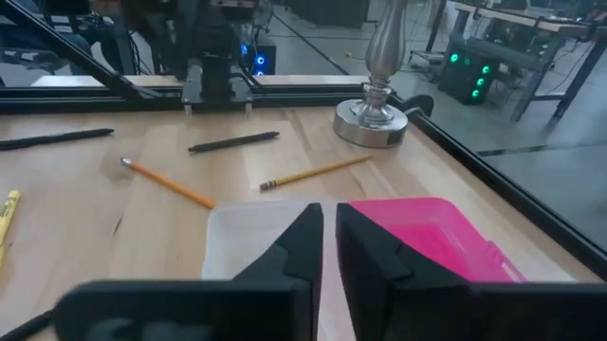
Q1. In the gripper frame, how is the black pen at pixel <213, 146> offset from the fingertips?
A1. left: 14.5 cm, down: 7.6 cm, forward: 34.5 cm

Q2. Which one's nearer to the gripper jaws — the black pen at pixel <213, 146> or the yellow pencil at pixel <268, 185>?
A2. yellow pencil

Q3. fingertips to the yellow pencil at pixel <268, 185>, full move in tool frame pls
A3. left: 5.6 cm, down: 10.5 cm, forward: 26.8 cm

